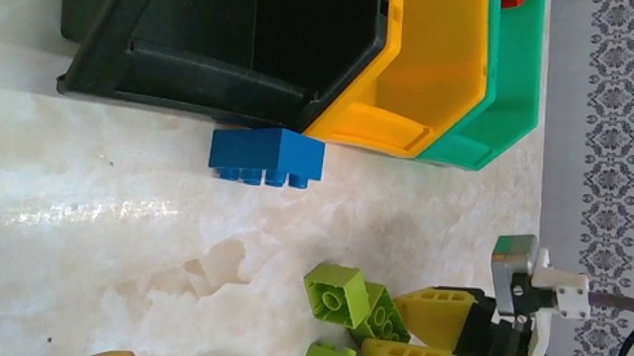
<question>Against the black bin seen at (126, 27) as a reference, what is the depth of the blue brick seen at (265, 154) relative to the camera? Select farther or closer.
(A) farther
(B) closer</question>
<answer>(A) farther</answer>
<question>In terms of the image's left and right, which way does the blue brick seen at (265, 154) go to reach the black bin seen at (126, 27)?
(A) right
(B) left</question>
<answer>(B) left</answer>
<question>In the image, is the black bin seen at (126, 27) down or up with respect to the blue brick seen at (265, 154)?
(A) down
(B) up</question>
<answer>(B) up</answer>
